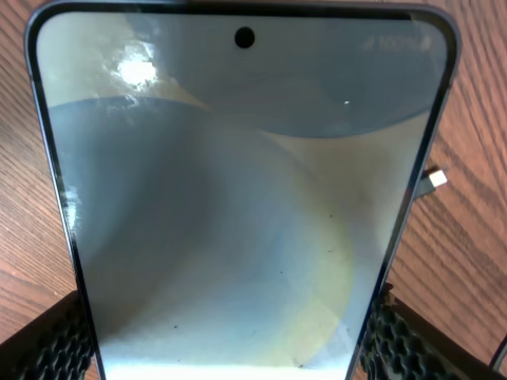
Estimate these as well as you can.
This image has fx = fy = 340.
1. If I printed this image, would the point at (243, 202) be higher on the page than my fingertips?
Yes.
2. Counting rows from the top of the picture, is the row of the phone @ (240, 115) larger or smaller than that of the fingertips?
The row number is smaller for the phone @ (240, 115).
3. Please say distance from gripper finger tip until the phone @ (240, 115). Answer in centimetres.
Around 5.7 cm to the phone @ (240, 115).
